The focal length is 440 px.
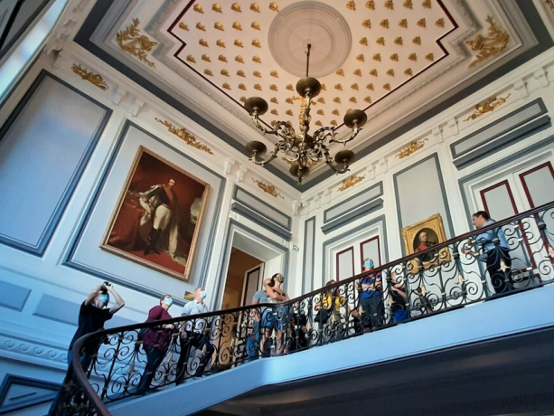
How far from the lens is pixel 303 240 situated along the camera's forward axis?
8.85 metres

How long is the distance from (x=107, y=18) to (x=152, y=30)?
2.06ft

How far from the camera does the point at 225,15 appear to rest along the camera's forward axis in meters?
6.67

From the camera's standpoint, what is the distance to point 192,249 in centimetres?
727

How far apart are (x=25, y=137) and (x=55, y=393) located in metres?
3.33

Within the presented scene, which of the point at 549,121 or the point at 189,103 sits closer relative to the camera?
the point at 549,121

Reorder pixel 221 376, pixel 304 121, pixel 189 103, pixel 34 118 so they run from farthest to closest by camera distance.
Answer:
pixel 189 103
pixel 34 118
pixel 304 121
pixel 221 376

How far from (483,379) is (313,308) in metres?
2.00

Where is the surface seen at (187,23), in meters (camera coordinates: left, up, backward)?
(1.33, 2.80, -6.80)

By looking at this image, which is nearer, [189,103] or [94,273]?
[94,273]

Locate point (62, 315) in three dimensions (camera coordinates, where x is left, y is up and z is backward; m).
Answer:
(2.56, -1.30, -5.58)

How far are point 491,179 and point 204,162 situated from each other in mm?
4971

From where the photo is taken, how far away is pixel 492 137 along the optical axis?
648cm

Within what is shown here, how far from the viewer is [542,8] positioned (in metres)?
5.75

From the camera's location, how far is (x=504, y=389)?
3.91 metres

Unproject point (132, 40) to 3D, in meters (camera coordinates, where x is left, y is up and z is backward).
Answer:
(2.22, 2.62, -7.09)

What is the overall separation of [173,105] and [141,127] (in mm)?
804

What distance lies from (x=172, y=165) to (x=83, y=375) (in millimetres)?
4900

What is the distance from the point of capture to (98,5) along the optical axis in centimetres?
657

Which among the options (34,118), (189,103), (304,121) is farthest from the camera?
(189,103)

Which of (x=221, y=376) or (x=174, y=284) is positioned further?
(x=174, y=284)

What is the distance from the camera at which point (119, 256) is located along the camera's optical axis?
6.44 m

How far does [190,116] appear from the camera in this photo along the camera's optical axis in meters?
8.34
